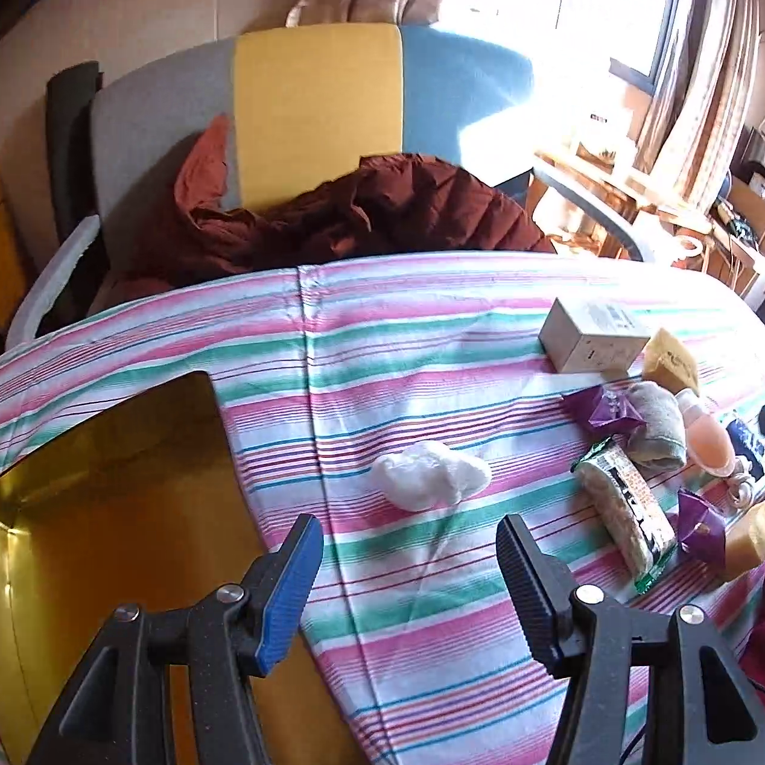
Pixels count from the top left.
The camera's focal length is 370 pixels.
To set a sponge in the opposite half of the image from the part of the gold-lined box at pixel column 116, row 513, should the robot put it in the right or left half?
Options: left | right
right

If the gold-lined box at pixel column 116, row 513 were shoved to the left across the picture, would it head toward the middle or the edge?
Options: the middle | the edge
the edge

